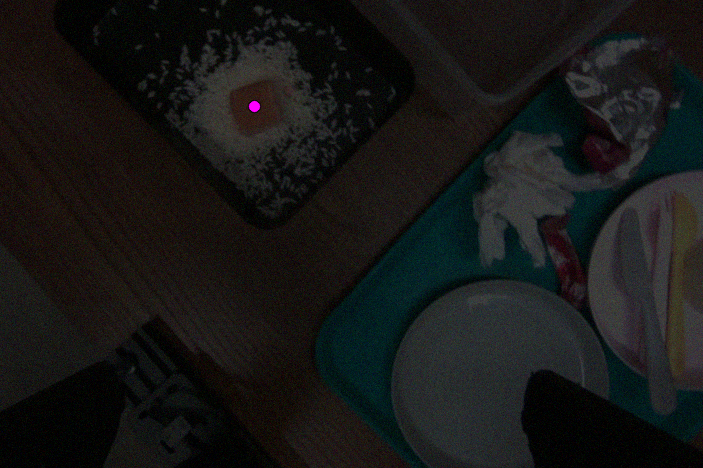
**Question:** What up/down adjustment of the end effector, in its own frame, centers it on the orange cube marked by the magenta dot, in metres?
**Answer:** 0.013 m up

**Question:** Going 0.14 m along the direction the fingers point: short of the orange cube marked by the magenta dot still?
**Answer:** Yep

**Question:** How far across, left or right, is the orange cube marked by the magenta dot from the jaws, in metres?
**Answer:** 0.059 m to the left

